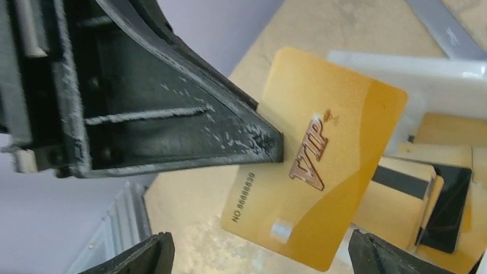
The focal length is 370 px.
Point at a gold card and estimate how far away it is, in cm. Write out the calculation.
Pixel: (334, 110)
Edge pixels: (272, 250), (345, 69)
Size in pixels = √((345 - 272)² + (250 - 69)²) = 195 px
True size ≈ 7.9 cm
Distance = focal length · true size / size in pixels = 370 · 7.9 / 195 = 15.0 cm
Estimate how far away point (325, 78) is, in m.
0.139
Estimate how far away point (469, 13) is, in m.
0.270
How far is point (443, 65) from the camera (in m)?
0.190
